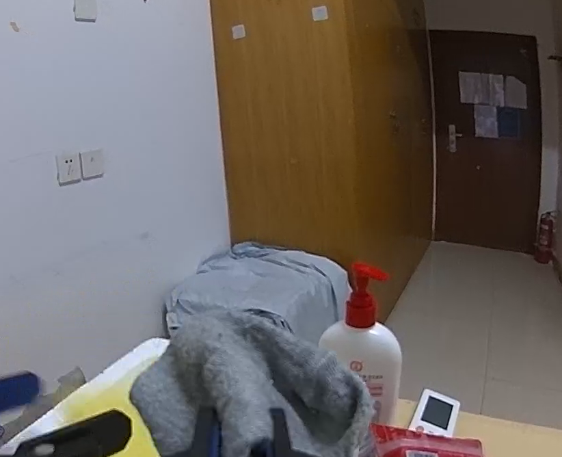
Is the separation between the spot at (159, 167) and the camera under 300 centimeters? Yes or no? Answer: Yes.
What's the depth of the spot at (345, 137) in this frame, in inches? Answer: 61.5
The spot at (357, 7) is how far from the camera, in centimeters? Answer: 158.6
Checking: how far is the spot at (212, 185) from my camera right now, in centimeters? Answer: 176.5
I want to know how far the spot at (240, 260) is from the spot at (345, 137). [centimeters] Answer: 65.9
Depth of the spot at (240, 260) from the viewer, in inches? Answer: 68.5
